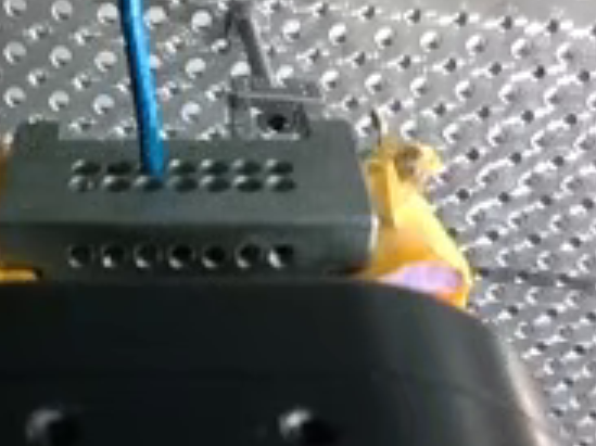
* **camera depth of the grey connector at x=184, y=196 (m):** 0.123
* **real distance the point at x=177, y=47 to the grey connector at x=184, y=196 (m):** 0.323
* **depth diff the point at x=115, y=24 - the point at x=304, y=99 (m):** 0.101
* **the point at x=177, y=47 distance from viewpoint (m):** 0.434
